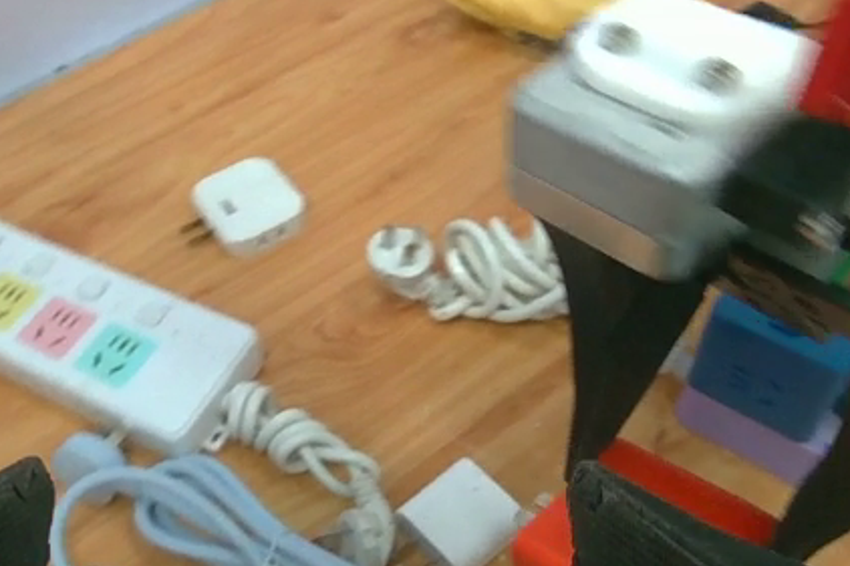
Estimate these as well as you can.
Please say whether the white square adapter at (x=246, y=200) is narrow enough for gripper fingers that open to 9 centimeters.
yes
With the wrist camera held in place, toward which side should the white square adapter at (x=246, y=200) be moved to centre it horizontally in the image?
right
